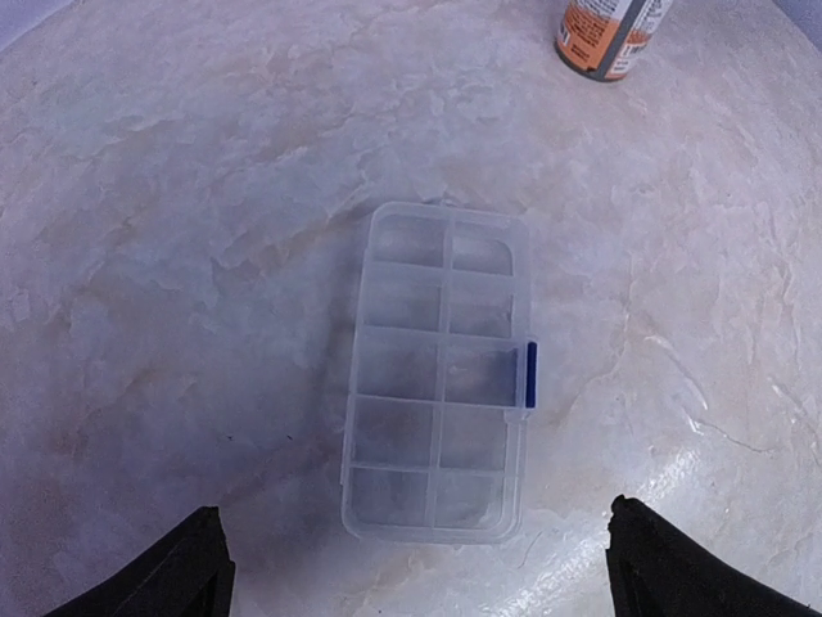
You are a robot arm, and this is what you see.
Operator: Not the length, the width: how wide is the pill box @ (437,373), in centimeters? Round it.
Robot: 7 centimeters
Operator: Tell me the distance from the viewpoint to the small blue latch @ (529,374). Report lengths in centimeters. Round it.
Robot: 17 centimeters
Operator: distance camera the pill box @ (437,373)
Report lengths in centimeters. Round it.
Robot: 18 centimeters
